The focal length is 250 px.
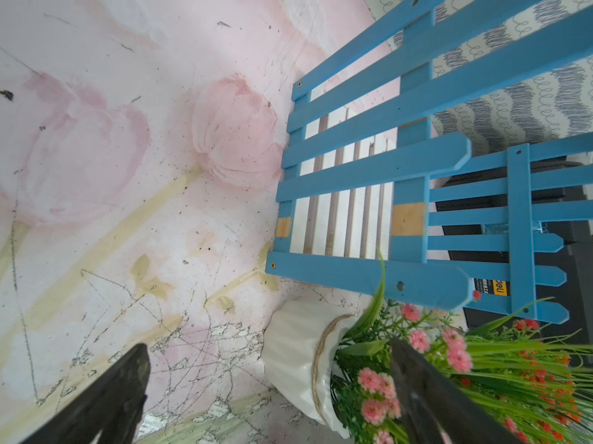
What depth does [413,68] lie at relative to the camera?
181mm

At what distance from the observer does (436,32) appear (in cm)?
17.0

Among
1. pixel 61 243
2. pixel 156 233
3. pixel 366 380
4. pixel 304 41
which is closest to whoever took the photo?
pixel 366 380

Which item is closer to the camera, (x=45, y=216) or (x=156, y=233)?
(x=45, y=216)

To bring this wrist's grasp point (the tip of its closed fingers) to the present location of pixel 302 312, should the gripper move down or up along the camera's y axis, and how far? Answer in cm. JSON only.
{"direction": "down", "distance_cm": 3.2}

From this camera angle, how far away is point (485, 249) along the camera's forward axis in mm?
374

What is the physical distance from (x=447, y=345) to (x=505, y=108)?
0.551 metres

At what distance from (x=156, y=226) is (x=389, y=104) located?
0.640ft

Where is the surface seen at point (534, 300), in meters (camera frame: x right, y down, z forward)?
(0.275, 0.086, 0.324)

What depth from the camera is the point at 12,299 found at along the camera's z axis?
0.135 metres

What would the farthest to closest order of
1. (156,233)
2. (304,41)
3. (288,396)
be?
(304,41)
(288,396)
(156,233)

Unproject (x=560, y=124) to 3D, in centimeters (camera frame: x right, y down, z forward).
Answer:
(47.0, -16.6, 49.6)

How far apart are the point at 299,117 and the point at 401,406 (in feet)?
0.801

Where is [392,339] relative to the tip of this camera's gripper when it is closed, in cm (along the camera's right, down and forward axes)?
(4.7, -0.5, 0.8)

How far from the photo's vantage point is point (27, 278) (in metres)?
0.140

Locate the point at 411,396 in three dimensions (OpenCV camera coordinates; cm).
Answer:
(3.8, 5.5, 9.0)

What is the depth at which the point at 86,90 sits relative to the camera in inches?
6.41

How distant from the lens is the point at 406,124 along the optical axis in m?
0.178

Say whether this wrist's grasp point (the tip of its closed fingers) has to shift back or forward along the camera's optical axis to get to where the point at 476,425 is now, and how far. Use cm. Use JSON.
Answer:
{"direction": "back", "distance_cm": 3.0}

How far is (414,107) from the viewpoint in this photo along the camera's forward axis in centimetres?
16.8

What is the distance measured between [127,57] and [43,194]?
11.6 centimetres

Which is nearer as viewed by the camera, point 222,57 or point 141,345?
point 141,345

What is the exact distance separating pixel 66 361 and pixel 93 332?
2.0 centimetres

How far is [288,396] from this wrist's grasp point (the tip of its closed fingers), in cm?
15.7

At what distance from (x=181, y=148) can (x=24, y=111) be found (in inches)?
3.92

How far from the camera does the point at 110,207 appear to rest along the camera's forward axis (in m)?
0.170

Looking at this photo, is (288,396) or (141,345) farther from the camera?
(288,396)
